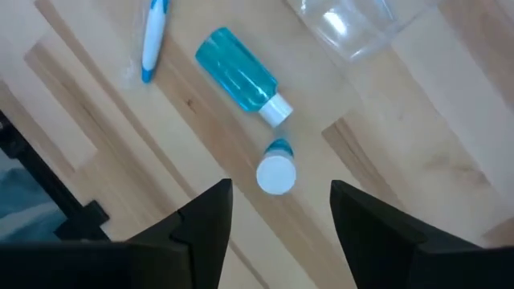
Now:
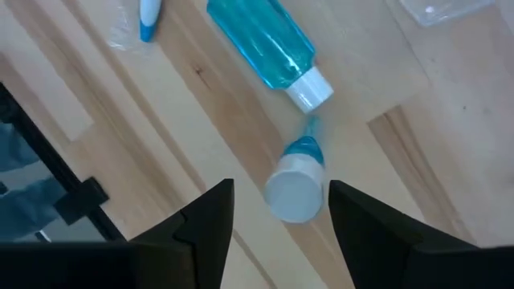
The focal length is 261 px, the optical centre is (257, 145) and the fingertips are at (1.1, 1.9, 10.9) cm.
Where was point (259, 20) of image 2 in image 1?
[236, 63]
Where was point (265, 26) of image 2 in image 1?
[240, 67]
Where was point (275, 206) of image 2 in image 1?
[263, 184]
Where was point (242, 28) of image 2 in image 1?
[223, 70]
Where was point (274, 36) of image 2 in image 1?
[246, 73]
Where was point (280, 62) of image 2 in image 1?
[252, 92]
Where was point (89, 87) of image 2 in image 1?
[96, 122]
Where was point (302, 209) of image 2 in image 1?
[282, 183]
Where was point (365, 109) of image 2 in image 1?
[318, 122]
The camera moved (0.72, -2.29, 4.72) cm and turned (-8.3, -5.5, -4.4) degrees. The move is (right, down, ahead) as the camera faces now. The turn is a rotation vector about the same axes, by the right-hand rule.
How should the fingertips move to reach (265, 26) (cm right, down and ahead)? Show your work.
Match in image 1: (240, 67)
Lens distortion: small
Corrected for the turn = (240, 67) rotated by (8.3, 5.5, 4.4) degrees = (273, 24)
Parallax in x = 273 - 265 = 8 px, too small to triangulate
Estimated depth ~ 15.0 cm
Right of the camera = (x - centre x) * depth / focal length = (265 - 257) * 15.0 / 261 = 0.5 cm
Down from the camera = (y - centre y) * depth / focal length = (26 - 145) * 15.0 / 261 = -6.8 cm
From the fingertips = (right, down, depth) - fingertips = (0.5, -6.8, 15.0) - (1.1, 1.9, 10.9) = (-0.6, -8.7, 4.1) cm
Is that point where the fingertips would close? no
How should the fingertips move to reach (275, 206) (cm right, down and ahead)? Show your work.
Match in image 1: (263, 184)
Lens distortion: small
Corrected for the turn = (263, 184) rotated by (8.3, 5.5, 4.4) degrees = (286, 147)
Parallax in y = 147 - 206 = -59 px
Pixels from centre = 147 - 145 = 2 px
Depth = (focal length * move down - pixels from centre * move ahead) / parallax = (261 * (-2.29) - 2 * 4.72) / (-59) = (-597.69 - 9.44) / (-59) = -607.13 / (-59) = 10.3 cm
Right of the camera = (x - centre x) * depth / focal length = (275 - 257) * 10.3 / 261 = 0.7 cm
Down from the camera = (y - centre y) * depth / focal length = (206 - 145) * 10.3 / 261 = 2.4 cm
From the fingertips = (right, down, depth) - fingertips = (0.7, 2.4, 10.3) - (1.1, 1.9, 10.9) = (-0.4, 0.5, -0.6) cm
Is that point where the fingertips would close? yes
